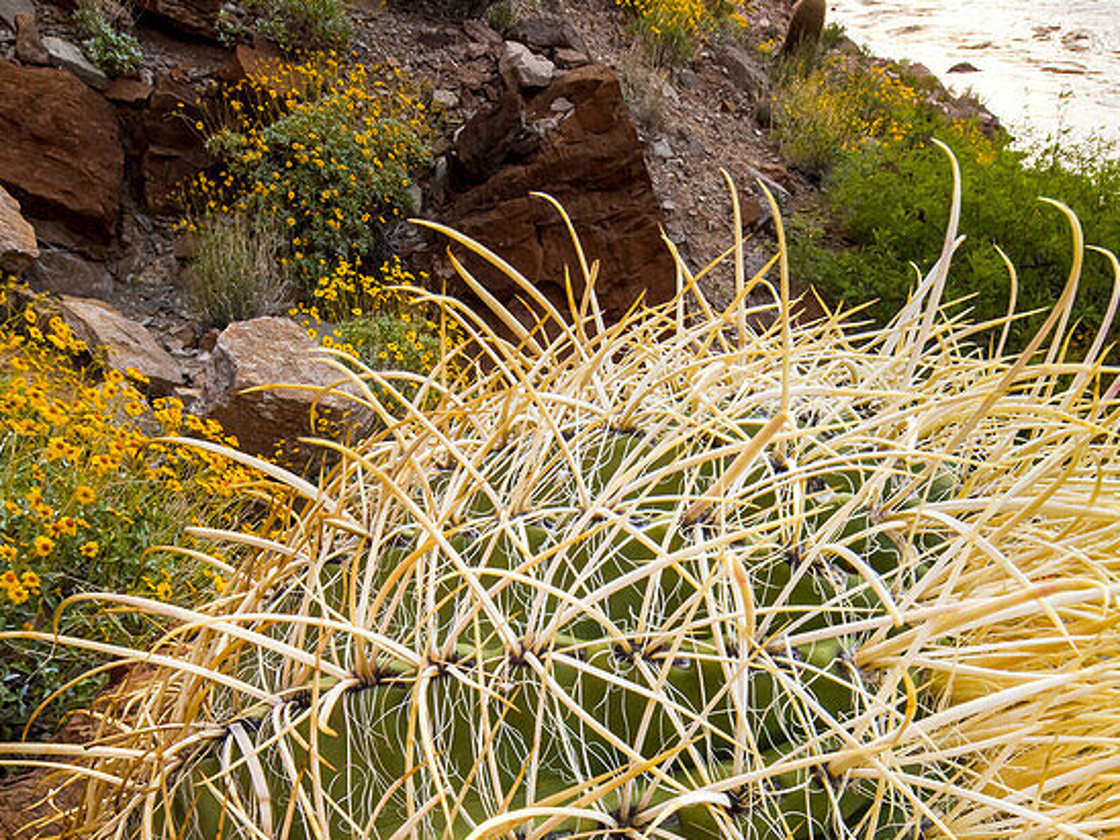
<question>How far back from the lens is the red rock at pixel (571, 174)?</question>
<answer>4.4 metres.</answer>
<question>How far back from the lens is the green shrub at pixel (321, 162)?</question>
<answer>4.4 metres.</answer>
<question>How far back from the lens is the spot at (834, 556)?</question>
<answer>1.5 metres.</answer>
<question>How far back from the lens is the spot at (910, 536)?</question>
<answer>1.5 metres.</answer>
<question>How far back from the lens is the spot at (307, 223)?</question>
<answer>4.5 metres.</answer>
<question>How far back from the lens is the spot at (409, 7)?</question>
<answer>5.7 metres.</answer>
